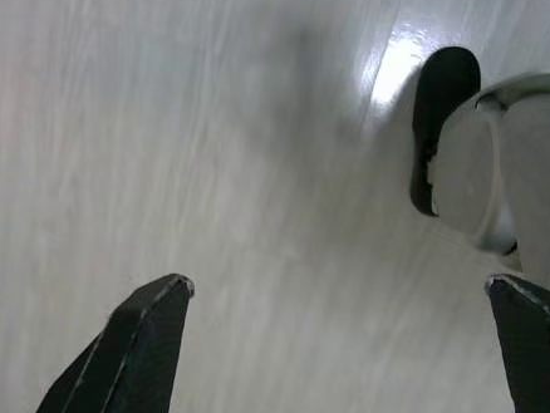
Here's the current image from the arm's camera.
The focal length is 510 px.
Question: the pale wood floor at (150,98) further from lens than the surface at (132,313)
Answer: Yes

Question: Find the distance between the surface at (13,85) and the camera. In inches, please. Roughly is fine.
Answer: ~24 in

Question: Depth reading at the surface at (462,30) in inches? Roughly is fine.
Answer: ~21 in

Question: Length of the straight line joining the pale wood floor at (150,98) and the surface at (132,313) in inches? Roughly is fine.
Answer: ~21 in

